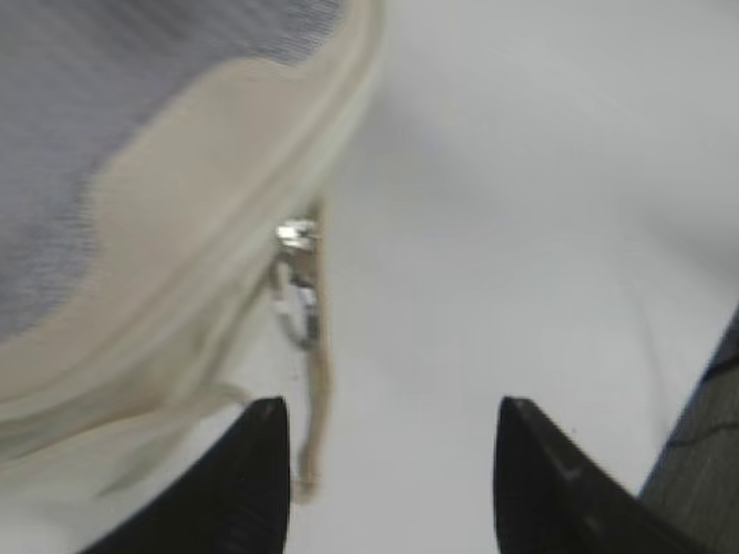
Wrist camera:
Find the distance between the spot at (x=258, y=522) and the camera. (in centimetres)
9.6

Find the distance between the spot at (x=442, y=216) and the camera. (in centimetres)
25.8

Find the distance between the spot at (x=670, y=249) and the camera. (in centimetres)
27.2

